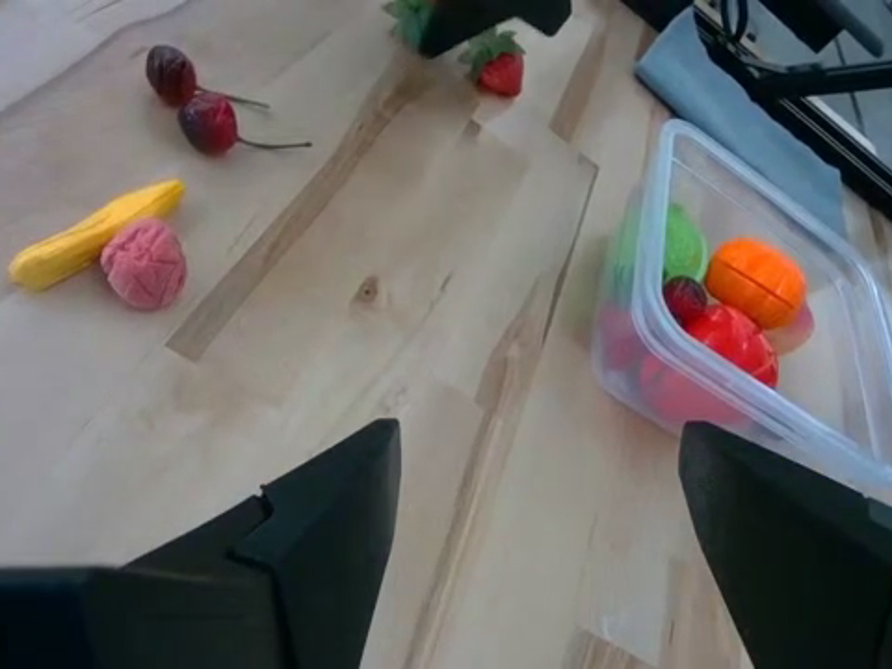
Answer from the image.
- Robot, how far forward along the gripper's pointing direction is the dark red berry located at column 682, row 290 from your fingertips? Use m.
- Roughly 0.171 metres
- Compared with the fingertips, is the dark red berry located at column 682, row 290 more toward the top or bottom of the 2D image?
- Top
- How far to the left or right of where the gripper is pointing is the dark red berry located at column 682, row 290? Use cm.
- 7.9 centimetres right
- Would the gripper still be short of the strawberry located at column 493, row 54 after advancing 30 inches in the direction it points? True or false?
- False
